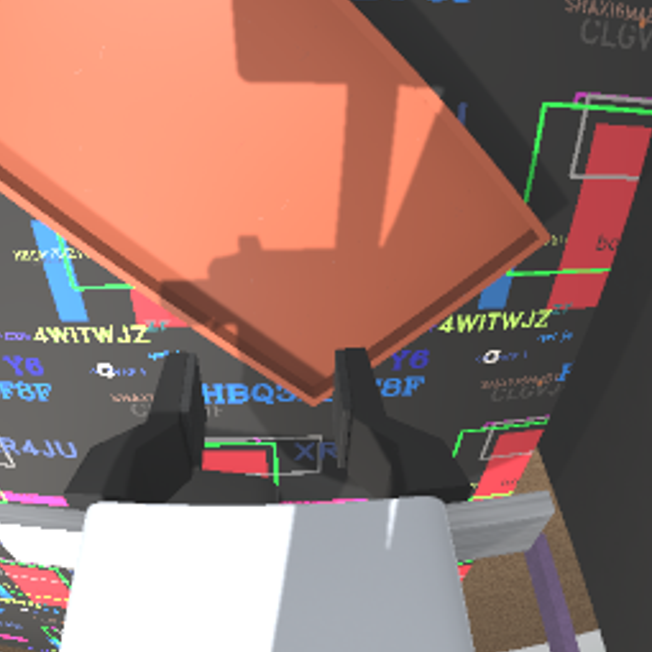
Prompt: Of the two, the tray seen at <218, 121> and the surface at <80, 326>, which one is farther back?
Response: surface at <80, 326>

Prompt: Tell me the distance from the viewpoint to the surface at <144, 341>. [centimeters] Leave out the unit.
Response: 29

Prompt: How far into the scene is the surface at <8, 218>, counting from the camera? [centimeters] Leave out the unit.
Response: 23

Prompt: From where this photo was taken, how far away is the surface at <625, 249>? [centimeters] Leave out the unit.
Response: 75

Prompt: Distance between the tray seen at <218, 121> and the surface at <625, 249> please
[centimeters] Leave out the unit.
Response: 71

